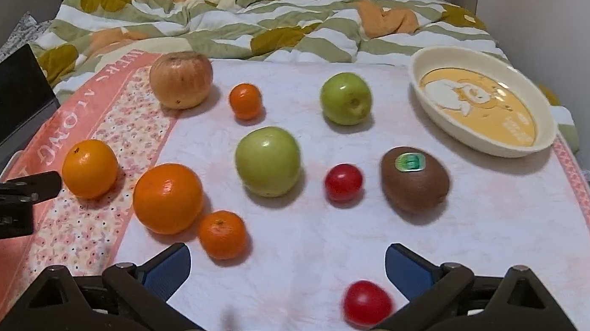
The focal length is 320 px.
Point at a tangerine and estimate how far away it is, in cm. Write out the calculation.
Position in the image: (223, 236)
Edges: (216, 211), (228, 259)
Apparent size = sqrt((228 - 216)**2 + (259 - 211)**2) = 49 px
Actual size ~ 3.5 cm
Depth = focal length * actual size / apparent size = 320 * 3.5 / 49 = 22.9 cm
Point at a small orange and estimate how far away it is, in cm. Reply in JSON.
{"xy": [91, 166], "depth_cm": 24.4}
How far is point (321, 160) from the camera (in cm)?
28.8
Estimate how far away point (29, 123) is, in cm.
68.0
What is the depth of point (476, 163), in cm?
27.8
